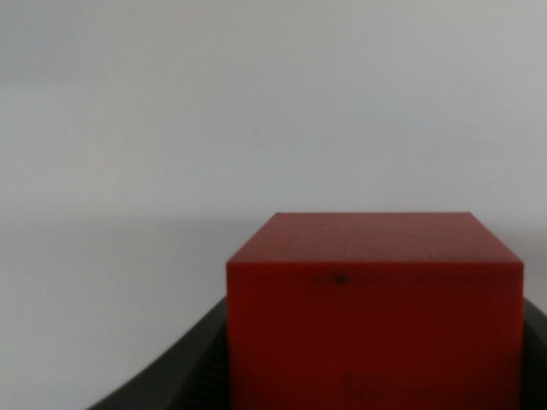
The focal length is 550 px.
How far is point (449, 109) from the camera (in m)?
0.17
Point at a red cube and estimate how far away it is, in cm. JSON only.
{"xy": [375, 295], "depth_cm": 9.0}
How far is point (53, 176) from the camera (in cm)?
17.7
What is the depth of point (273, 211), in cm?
17.3
